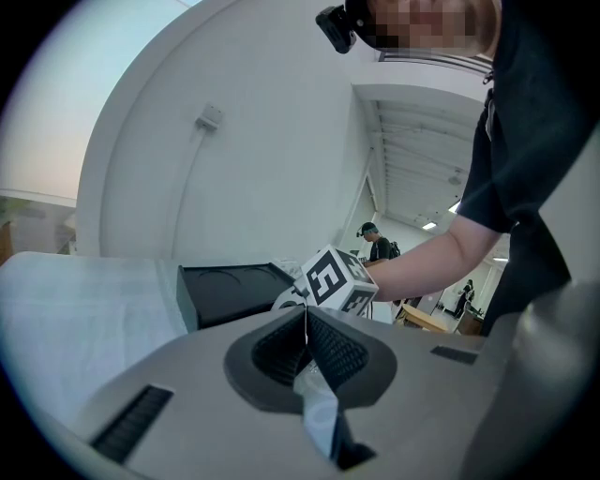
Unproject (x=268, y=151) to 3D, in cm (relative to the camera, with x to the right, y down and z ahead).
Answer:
(-17.0, -44.7, 65.3)

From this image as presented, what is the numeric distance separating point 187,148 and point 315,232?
48.03 inches

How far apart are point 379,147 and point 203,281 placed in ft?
8.813

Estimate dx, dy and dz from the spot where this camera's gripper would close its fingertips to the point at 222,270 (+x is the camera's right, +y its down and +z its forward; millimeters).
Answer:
(-186, 20, 181)

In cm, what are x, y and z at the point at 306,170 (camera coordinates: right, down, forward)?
(3.1, -48.3, 94.6)

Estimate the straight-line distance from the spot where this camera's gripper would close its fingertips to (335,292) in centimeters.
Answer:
4.5

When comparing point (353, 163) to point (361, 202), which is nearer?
point (353, 163)

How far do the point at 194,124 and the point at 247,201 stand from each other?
1.354 ft

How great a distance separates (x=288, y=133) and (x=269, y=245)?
0.701 meters

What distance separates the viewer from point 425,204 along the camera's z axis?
3.078 m

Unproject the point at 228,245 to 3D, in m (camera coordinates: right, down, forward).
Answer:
(-0.375, 0.036, 0.677)

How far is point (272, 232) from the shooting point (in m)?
0.915

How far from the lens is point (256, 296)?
0.847ft

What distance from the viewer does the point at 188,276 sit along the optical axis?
219 millimetres

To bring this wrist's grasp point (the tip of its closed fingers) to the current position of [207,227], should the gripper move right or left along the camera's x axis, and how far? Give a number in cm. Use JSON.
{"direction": "left", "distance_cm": 42.2}

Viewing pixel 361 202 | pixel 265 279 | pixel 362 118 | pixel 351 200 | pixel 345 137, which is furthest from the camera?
pixel 361 202

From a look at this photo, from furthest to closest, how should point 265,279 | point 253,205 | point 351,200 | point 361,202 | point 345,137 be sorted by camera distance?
point 361,202 → point 351,200 → point 345,137 → point 253,205 → point 265,279

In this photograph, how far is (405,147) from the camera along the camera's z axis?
169.4 centimetres

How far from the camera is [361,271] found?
16.7 centimetres

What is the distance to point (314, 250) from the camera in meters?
1.586

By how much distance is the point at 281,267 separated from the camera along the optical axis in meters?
0.473

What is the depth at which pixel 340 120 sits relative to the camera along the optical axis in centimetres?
103.0

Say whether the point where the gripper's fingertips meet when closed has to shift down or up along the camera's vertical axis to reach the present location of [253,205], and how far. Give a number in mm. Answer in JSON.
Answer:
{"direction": "up", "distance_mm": 225}

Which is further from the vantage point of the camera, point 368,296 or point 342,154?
point 342,154

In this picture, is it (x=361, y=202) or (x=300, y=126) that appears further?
(x=361, y=202)

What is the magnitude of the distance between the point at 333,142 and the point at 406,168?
2.111 m

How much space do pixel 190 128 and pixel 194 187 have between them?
22.2 centimetres
